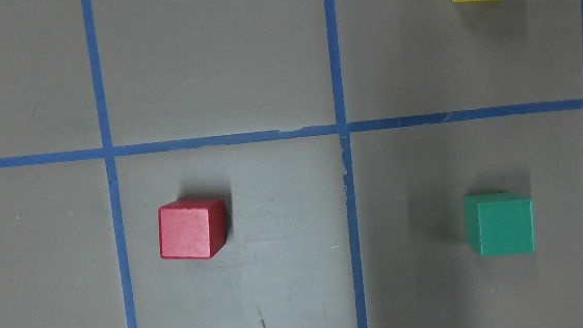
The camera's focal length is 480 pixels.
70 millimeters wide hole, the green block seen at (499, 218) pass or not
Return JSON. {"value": true}
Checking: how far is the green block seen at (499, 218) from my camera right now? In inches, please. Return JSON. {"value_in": 16.9}
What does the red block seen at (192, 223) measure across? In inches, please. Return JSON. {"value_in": 2.6}
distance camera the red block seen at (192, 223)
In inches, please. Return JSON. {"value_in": 17.4}
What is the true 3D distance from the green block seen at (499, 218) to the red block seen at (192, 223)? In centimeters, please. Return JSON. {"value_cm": 27.6}
